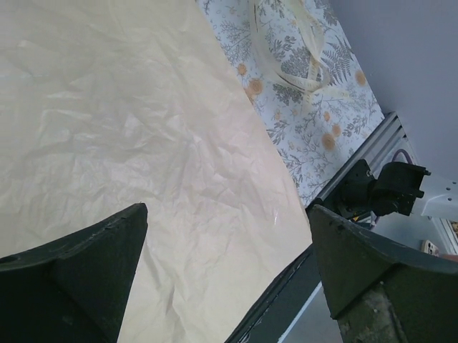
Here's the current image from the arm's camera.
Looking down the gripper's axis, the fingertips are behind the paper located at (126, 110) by 227 millimetres.
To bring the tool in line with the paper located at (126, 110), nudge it left.
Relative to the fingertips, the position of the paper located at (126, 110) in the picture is higher.
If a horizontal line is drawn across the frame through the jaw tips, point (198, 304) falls below it.
